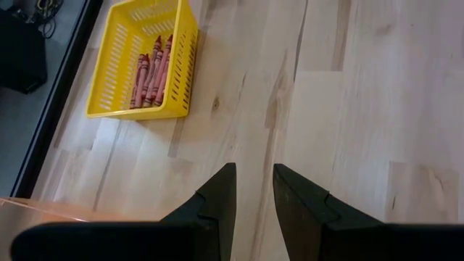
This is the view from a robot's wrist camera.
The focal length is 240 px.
the yellow bin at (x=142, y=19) in-plane end effector correction (inches; use signs: + is right and down)	-5.2, -3.6
forward distance from the gripper tips along the approach axis to the yellow bin (inches)	9.5
